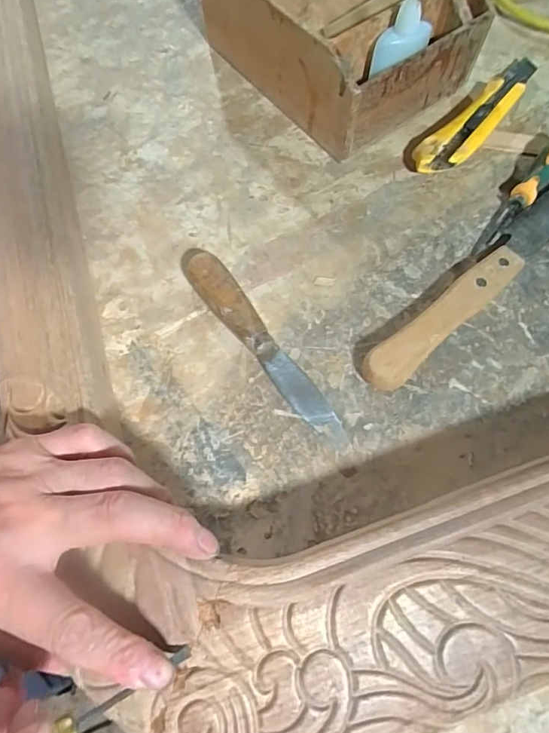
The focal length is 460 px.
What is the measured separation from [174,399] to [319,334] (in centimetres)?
10.9

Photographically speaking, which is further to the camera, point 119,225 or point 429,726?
point 119,225

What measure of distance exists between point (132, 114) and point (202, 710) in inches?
17.08

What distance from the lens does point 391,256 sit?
342 millimetres

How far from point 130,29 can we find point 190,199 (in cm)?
23.4

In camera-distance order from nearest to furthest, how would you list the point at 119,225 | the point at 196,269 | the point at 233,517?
the point at 233,517 < the point at 196,269 < the point at 119,225

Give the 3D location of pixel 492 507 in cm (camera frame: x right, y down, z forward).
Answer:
(11.2, 7.1, 23.9)

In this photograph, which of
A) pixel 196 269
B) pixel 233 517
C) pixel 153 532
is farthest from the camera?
pixel 196 269

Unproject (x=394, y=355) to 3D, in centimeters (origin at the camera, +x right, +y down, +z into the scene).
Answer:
(7.8, -0.8, 29.5)

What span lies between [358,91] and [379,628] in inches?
12.96

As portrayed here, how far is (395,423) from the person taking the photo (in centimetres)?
29.9

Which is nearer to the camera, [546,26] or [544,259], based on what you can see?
[544,259]

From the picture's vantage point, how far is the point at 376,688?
22.5 centimetres

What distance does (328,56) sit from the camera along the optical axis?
303mm

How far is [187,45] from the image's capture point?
42.8 cm

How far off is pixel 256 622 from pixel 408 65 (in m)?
0.37

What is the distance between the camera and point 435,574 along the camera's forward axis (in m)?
0.23

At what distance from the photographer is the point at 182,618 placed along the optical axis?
0.23m

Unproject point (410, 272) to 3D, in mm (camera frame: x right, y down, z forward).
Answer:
(102, -71, 337)

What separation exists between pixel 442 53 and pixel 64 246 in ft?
1.04

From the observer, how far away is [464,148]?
0.35 metres

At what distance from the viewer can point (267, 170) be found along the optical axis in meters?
0.37

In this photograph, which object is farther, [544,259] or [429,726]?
[544,259]
